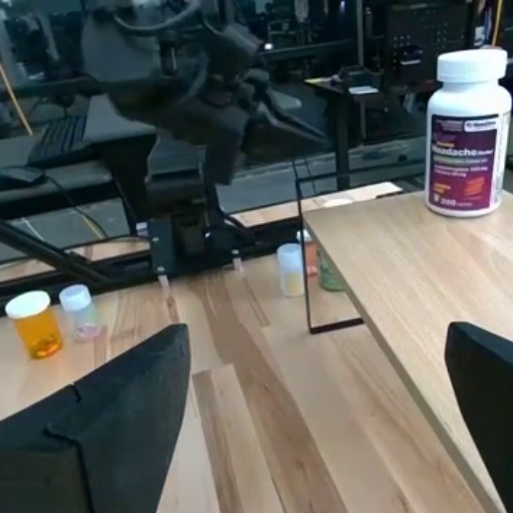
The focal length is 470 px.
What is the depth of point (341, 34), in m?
3.416
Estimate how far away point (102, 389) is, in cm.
7.2
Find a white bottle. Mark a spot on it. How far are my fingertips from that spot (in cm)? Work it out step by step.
Where the fingertips would meet: at (326, 344), depth ≈ 10.9 cm
White bottle: at (471, 103), depth ≈ 35.9 cm
Ahead = object depth - fingertip depth = 35.9 - 10.9 = 25.0 cm
Right of the fingertips ≈ 13.6 cm
Down from the fingertips ≈ -14.2 cm
Straight-line distance = √(ahead² + right² + down²) = √(25.0² + 13.6² + (-14.2)²) = 31.8 cm
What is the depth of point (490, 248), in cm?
36.2
